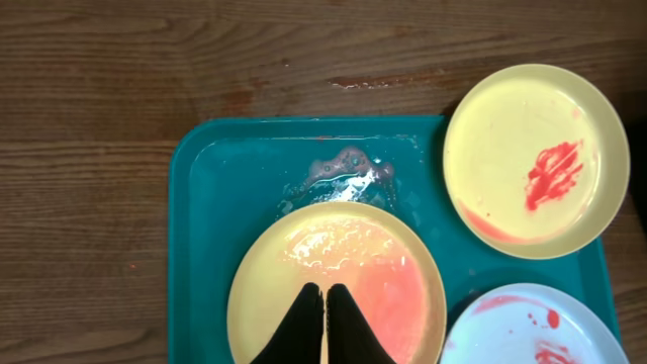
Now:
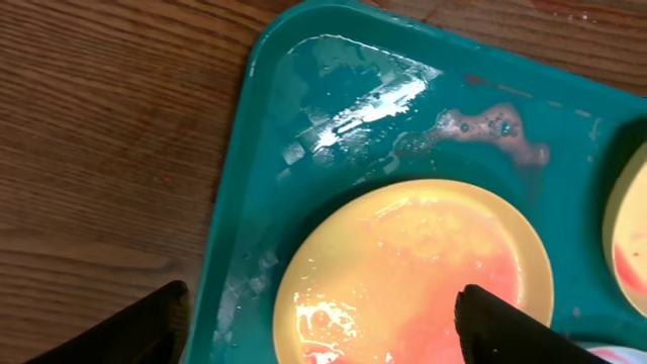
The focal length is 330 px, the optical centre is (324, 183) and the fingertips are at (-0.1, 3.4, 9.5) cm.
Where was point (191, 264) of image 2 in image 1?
[163, 327]
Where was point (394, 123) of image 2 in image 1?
[279, 180]
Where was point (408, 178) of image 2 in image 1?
[295, 210]
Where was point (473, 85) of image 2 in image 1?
[323, 141]
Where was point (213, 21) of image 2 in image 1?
[145, 156]
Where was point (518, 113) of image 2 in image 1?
[359, 149]
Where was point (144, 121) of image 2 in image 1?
[110, 231]
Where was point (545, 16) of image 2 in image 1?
[352, 90]
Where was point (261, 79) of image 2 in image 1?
[181, 180]
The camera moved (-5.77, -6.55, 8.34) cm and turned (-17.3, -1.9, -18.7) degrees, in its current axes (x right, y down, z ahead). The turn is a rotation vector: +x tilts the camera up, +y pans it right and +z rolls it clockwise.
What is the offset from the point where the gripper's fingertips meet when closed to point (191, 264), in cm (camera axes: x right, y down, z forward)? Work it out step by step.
In image 1: (163, 327)
Lens distortion: small
With the camera's turn undone = (163, 327) rotated by (17.3, 1.9, 18.7) degrees = (165, 168)
Disparity in y = 168 - 264 = -96 px
Pixels from centre = 168 - 183 = -15 px
Depth = (focal length · move down - pixels from centre · move ahead) / disparity = (330 · (-6.55) - (-15) · 8.34) / (-96) = (-2161.5 - (-125.1)) / (-96) = -2036.4 / (-96) = 21.2 cm
Right of the camera = (x - centre x) · depth / focal length = (191 - 324) · 21.2 / 330 = -8.5 cm
Down from the camera = (y - centre y) · depth / focal length = (264 - 183) · 21.2 / 330 = 5.2 cm
Offset = (right, down, depth) - fingertips = (-8.5, 5.2, 21.2) - (-0.1, 3.4, 9.5) = (-8.4, 1.8, 11.7) cm
Between the fingers? no
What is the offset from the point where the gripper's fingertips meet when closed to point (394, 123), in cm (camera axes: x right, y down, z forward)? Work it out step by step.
In image 1: (279, 180)
Lens distortion: small
With the camera's turn undone = (279, 180) rotated by (17.3, 1.9, 18.7) degrees = (308, 65)
Disparity in x = 308 - 394 = -86 px
Pixels from centre = 308 - 324 = -16 px
Depth = (focal length · move right - pixels from centre · move ahead) / disparity = (330 · (-5.77) - (-16) · 8.34) / (-86) = (-1904.1 - (-133.44)) / (-86) = -1770.66 / (-86) = 20.6 cm
Right of the camera = (x - centre x) · depth / focal length = (394 - 324) · 20.6 / 330 = 4.4 cm
Down from the camera = (y - centre y) · depth / focal length = (123 - 183) · 20.6 / 330 = -3.7 cm
Offset = (right, down, depth) - fingertips = (4.4, -3.7, 20.6) - (-0.1, 3.4, 9.5) = (4.5, -7.1, 11.1) cm
Between the fingers? no
